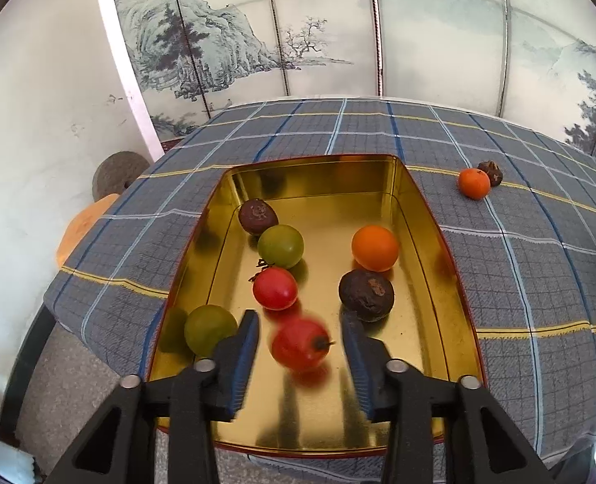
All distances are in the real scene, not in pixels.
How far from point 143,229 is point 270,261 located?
20.1cm

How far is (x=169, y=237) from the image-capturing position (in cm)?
26.2

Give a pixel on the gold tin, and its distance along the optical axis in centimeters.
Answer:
(435, 235), 15.8 centimeters

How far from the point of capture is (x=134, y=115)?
4.318 ft

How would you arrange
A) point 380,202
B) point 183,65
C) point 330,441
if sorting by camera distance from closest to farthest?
point 330,441 → point 380,202 → point 183,65

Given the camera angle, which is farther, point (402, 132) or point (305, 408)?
point (402, 132)

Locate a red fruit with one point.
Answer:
(300,343)

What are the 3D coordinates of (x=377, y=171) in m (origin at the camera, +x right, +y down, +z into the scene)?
(0.080, -0.072, 0.242)

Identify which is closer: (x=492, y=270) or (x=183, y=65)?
(x=492, y=270)

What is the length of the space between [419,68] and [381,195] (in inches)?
31.44

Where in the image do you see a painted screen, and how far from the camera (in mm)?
(339,32), 723 mm

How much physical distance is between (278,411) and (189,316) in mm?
84

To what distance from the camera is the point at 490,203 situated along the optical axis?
236 millimetres

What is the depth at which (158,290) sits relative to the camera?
21.1 centimetres

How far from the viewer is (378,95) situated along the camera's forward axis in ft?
2.701

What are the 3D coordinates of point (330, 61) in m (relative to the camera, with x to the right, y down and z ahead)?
(0.132, -0.739, 0.843)

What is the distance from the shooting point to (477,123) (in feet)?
1.353

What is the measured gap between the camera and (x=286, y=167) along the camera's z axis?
246 millimetres

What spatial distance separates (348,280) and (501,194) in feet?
0.842

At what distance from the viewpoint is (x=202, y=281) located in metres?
0.189
